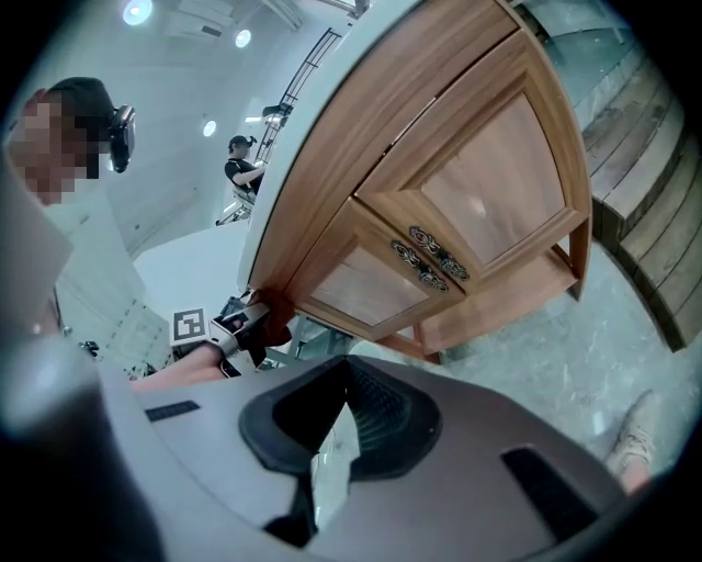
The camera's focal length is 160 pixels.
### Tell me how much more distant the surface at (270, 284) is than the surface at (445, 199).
about 14.3 centimeters

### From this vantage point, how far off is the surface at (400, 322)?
about 35.0 centimeters

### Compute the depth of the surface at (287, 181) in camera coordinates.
about 16.2 centimeters

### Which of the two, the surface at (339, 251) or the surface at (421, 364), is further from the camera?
the surface at (421, 364)

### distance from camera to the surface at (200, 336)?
about 18.5 centimeters

